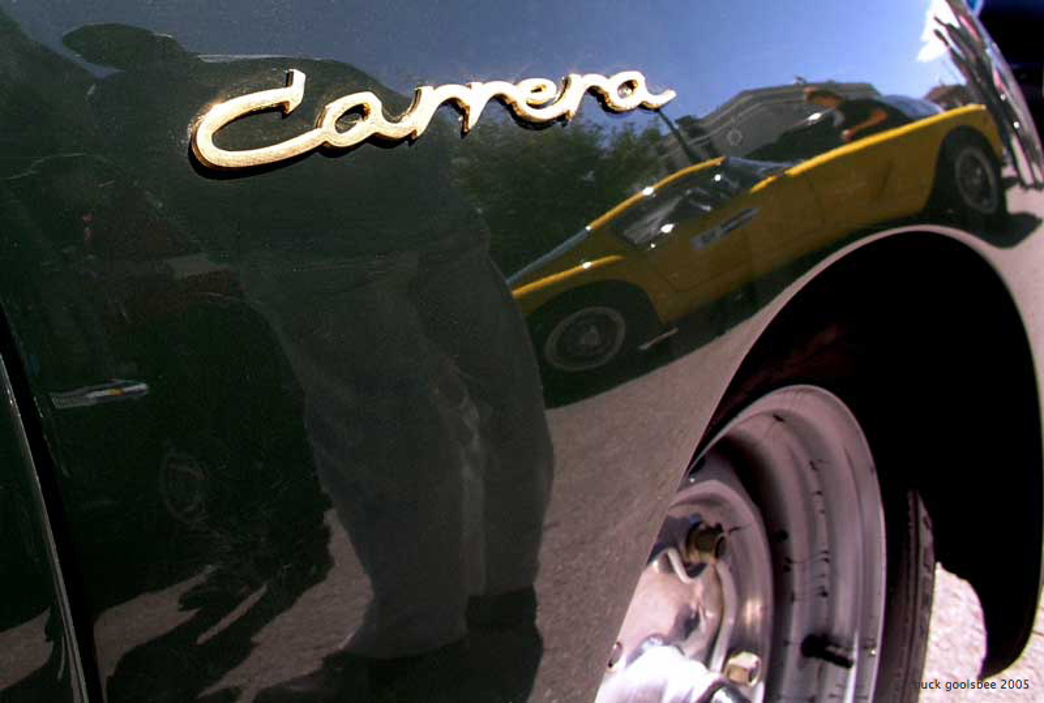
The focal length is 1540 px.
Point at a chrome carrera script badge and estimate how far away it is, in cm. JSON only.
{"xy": [419, 112], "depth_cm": 47.8}
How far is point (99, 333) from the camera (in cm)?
44.0
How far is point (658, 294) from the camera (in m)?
0.551
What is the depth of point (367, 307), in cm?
47.1
